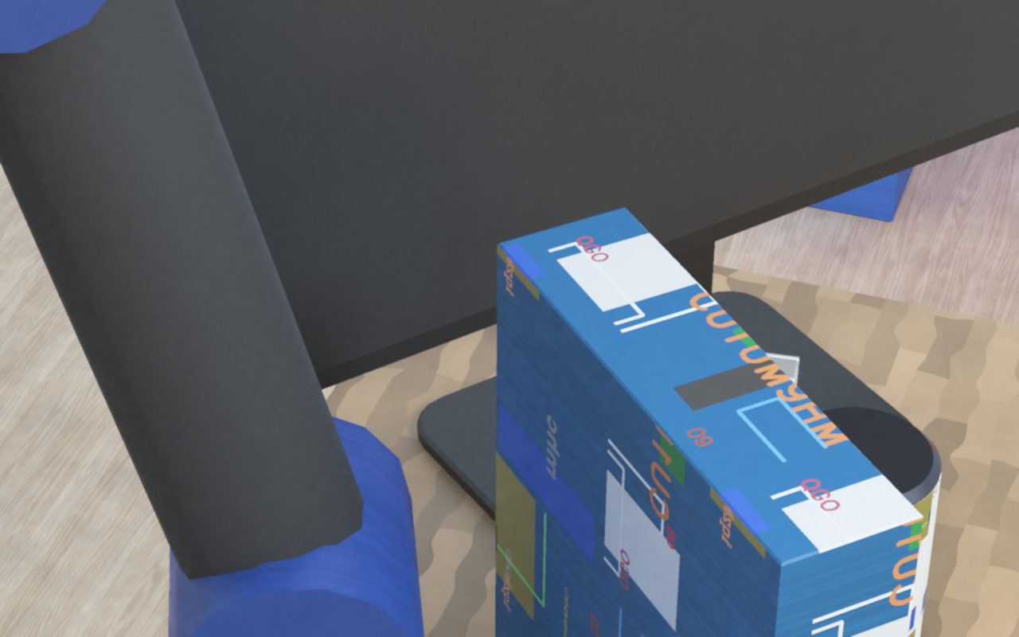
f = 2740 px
Operator: Could you estimate how far the spot at (510, 429) is from the camera in cm? No need to be exact. Write numbers in words.
Robot: One hundred five centimetres.
Operator: Looking at this photo, what's the depth of the spot at (451, 113) in cm? No need to be exact. Write numbers in words.
Robot: One hundred twenty centimetres.
Operator: Say which is nearer to the lens: the spot at (919, 447) or the spot at (854, 345).
Robot: The spot at (919, 447).
Operator: Is the spot at (843, 226) further away from the camera than the spot at (451, 302)?
Robot: Yep.
